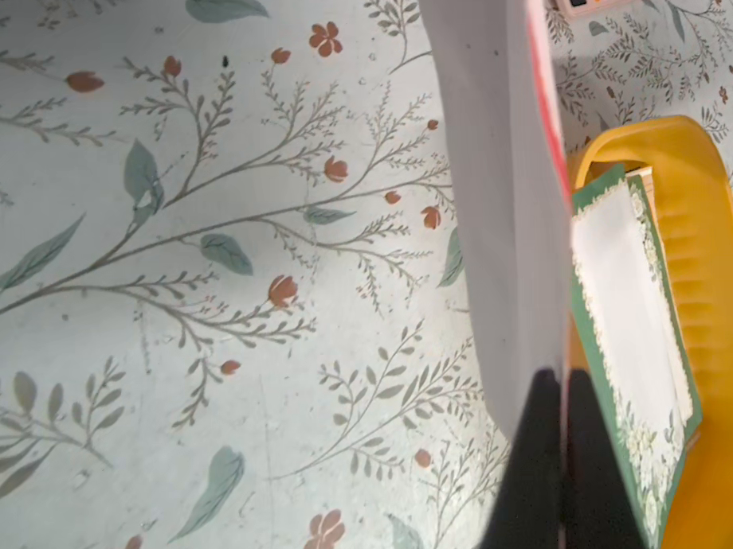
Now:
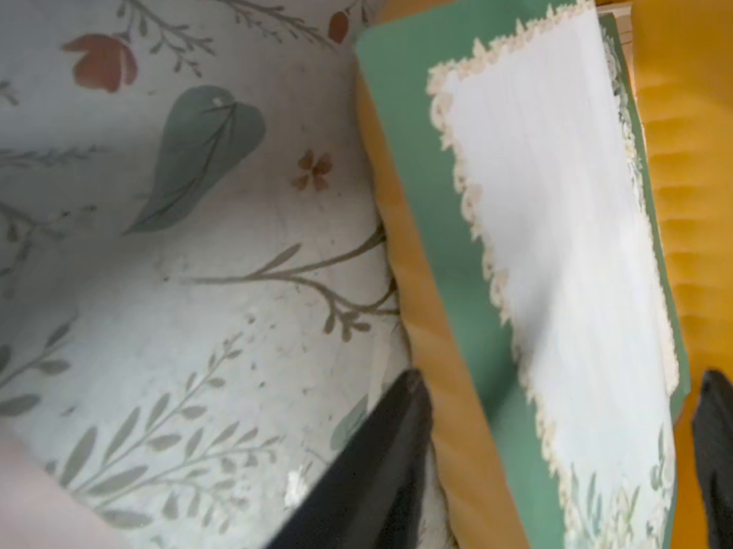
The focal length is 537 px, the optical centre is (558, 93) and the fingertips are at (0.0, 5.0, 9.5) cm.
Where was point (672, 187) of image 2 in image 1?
[683, 281]
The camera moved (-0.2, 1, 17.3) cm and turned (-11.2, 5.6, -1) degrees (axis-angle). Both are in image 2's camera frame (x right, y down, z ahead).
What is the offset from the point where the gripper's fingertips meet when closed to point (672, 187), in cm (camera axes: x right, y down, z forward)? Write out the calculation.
In image 1: (683, 281)
Lens distortion: small
Corrected for the turn = (683, 281) rotated by (11.2, -5.6, 1) degrees = (622, 169)
Parallax in x = 622 - 672 = -50 px
Pixels from centre = 622 - 558 = 64 px
Depth = (focal length * move right - pixels from centre * move ahead) / parallax = (537 * (-0.2) - 64 * 17.3) / (-50) = (-107.4 - 1107.2) / (-50) = -1214.6 / (-50) = 24.3 cm
Right of the camera ≈ 5.2 cm
Down from the camera ≈ 4.0 cm
Offset = (right, down, depth) - fingertips = (5.2, 4.0, 24.3) - (0.0, 5.0, 9.5) = (5.2, -1.0, 14.8) cm
Between the fingers? no
